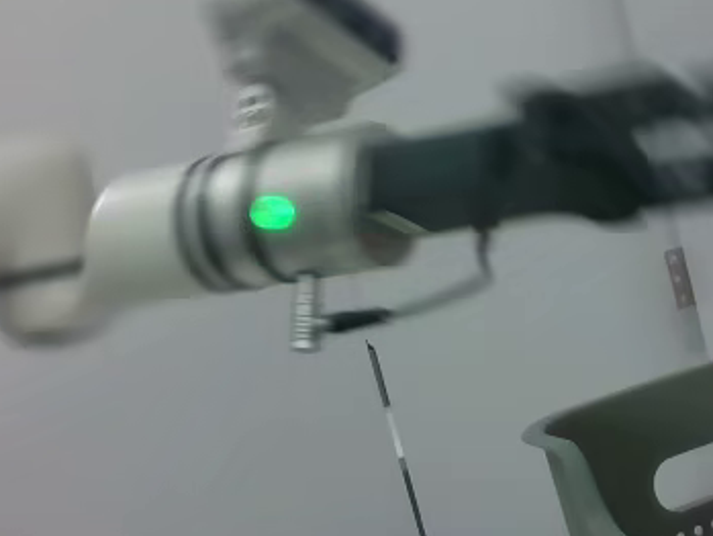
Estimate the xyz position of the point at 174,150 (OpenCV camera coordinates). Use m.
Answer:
(-0.135, -0.087, 0.934)

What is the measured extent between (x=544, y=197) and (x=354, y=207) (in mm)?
77

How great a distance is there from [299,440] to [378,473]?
0.07m

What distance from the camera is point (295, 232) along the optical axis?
0.52 meters

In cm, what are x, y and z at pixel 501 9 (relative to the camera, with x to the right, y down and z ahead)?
(11.0, -19.5, 94.7)

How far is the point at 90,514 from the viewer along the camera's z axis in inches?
36.64

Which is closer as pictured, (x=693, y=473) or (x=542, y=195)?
(x=542, y=195)

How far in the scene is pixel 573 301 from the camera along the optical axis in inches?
37.58

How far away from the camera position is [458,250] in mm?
950

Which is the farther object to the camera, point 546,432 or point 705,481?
point 705,481

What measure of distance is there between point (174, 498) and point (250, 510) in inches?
2.27

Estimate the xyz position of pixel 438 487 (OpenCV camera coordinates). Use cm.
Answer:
(6.3, 17.1, 95.3)

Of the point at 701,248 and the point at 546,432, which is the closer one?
the point at 546,432

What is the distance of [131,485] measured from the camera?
0.93 metres

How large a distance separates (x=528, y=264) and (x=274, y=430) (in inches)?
9.17

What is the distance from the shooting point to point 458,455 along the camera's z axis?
3.128 feet

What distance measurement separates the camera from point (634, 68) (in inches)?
37.04

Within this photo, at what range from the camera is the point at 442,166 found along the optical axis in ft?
1.61

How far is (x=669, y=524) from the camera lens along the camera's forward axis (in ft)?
1.92

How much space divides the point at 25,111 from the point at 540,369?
430mm

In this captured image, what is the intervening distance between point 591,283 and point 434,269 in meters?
0.12
